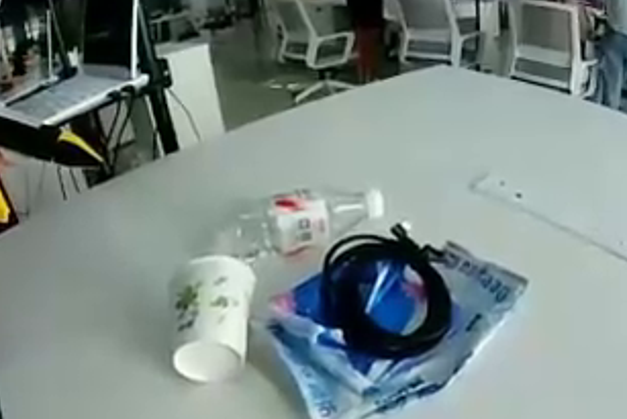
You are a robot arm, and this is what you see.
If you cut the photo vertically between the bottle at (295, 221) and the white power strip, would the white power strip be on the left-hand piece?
no
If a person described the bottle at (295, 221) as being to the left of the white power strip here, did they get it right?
yes
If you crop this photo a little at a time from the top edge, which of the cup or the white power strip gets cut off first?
the white power strip
